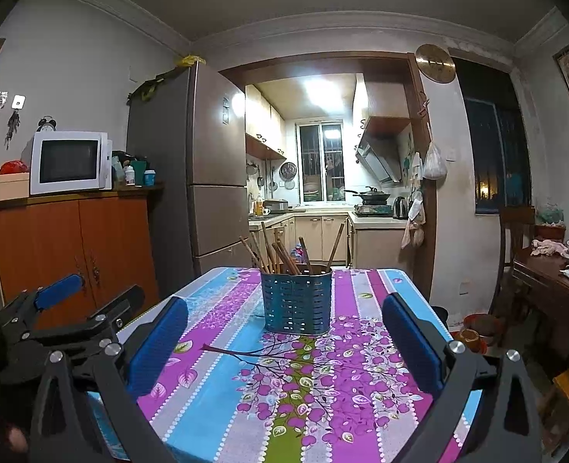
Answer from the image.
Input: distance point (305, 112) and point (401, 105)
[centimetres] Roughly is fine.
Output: Roughly 205 centimetres.
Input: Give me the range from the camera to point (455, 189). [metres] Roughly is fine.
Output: I'd estimate 1.34 metres.
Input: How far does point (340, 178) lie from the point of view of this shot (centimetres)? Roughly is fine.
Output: Close to 378 centimetres.
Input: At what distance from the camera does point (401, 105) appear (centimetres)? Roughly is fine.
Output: It's about 158 centimetres away.
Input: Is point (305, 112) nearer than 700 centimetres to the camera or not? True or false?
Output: true
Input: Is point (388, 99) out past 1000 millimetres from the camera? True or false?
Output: true
